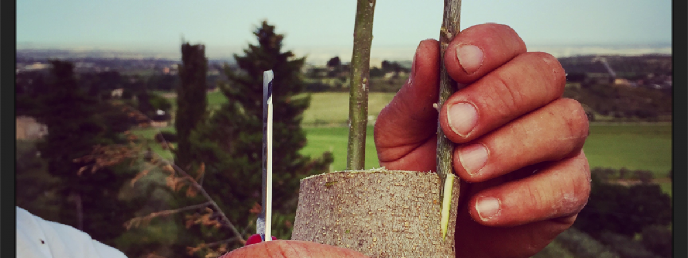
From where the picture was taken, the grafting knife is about 26cm away.
